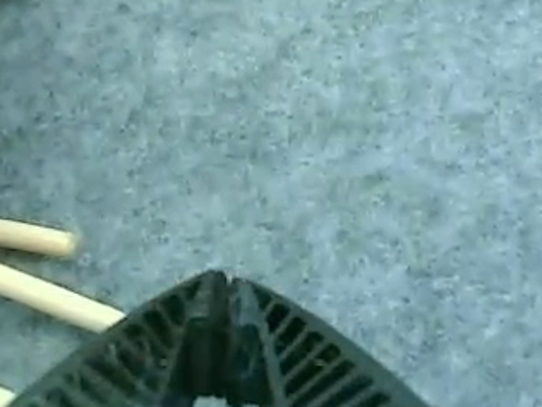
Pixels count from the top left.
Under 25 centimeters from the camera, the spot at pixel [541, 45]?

Yes.

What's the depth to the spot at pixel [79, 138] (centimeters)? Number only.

17.9

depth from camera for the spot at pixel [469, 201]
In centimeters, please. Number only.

16.7

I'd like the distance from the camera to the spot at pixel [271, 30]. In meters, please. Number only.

0.183

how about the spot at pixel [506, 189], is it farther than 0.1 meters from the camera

Yes.

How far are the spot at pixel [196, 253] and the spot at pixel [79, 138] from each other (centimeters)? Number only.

4.0

